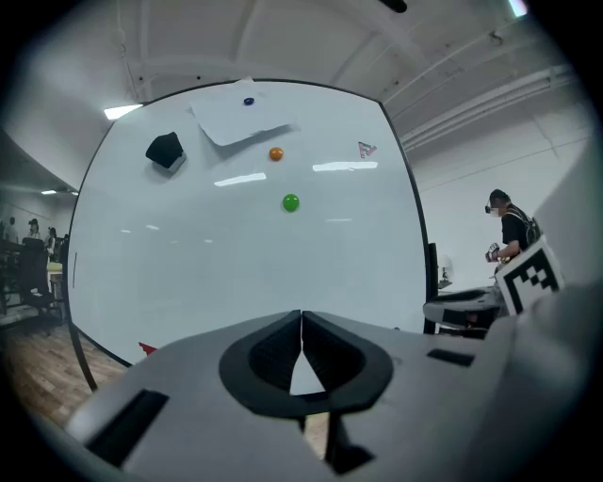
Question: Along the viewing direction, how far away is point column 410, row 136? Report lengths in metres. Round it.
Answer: Point column 410, row 136 appears at a camera distance of 1.53 m.

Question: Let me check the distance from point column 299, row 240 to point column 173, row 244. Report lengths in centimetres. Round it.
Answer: The straight-line distance between point column 299, row 240 and point column 173, row 244 is 24 cm.

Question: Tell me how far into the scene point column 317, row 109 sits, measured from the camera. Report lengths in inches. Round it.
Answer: Looking through the camera, point column 317, row 109 is about 13 in away.

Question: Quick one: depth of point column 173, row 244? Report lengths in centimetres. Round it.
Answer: In this image, the depth of point column 173, row 244 is roughly 22 cm.

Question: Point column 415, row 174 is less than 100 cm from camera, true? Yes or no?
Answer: no

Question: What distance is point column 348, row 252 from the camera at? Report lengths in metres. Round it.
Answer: The camera is separated from point column 348, row 252 by 0.26 m.

